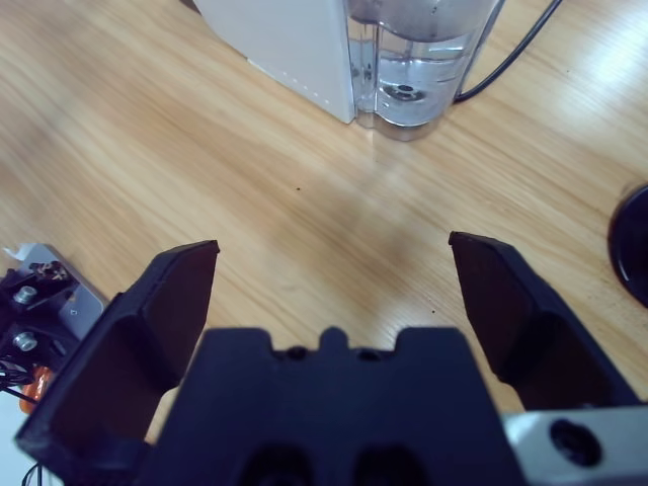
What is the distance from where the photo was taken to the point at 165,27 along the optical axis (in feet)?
1.034

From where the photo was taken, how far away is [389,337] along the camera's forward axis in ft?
0.832

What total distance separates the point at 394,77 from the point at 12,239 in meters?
0.413

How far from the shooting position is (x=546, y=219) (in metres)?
0.247

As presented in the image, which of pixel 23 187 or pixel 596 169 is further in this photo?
pixel 23 187

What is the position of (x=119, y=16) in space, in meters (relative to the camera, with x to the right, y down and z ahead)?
(-0.238, -0.269, 0.325)

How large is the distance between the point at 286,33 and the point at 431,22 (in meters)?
0.111

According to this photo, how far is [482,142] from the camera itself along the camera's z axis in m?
0.261

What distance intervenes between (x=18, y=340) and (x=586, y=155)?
0.510 metres

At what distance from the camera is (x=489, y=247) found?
0.094m

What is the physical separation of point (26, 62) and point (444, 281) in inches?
20.97

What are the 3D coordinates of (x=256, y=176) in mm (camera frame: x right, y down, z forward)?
(-72, -76, 284)

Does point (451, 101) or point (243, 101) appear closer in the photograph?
point (451, 101)

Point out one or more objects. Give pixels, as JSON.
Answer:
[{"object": "black cable", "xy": [509, 59]}]

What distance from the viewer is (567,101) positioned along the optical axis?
0.834 ft

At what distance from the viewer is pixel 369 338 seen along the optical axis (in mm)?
255

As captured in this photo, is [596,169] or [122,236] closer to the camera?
[596,169]

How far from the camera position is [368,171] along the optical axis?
27.1cm
